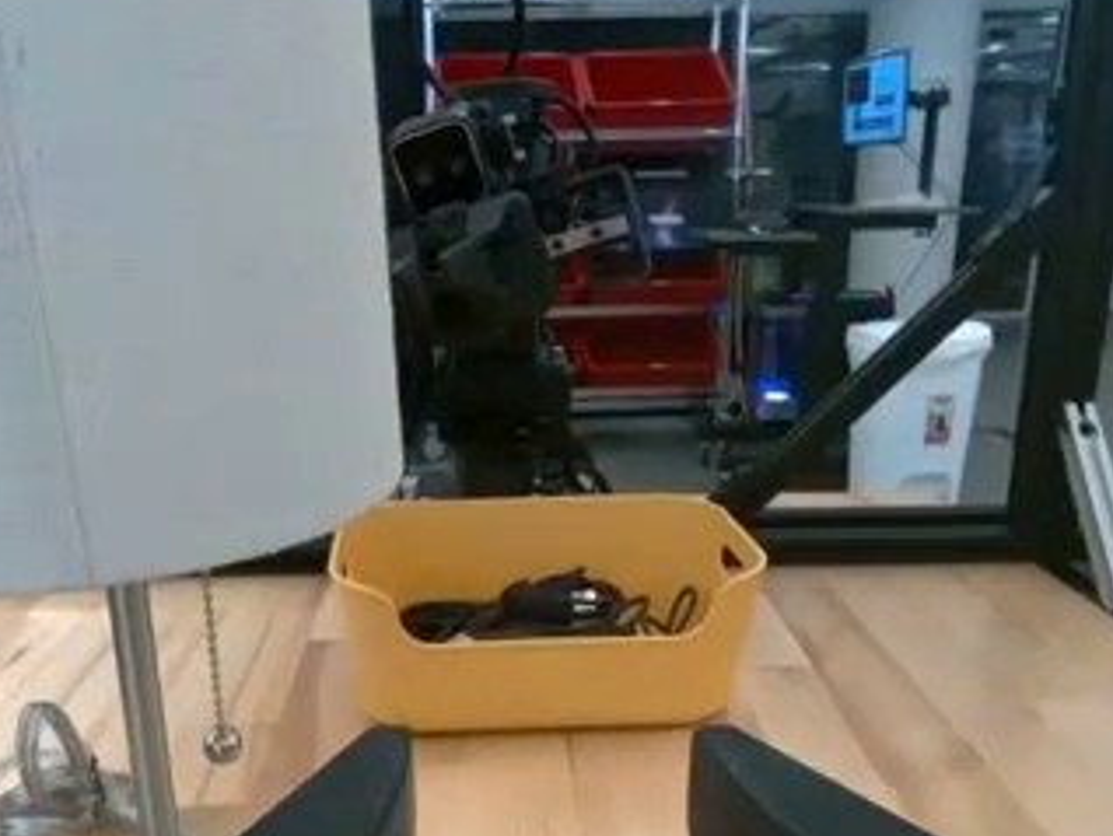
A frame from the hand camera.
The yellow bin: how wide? ~0.188 metres
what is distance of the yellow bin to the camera ~0.631 metres
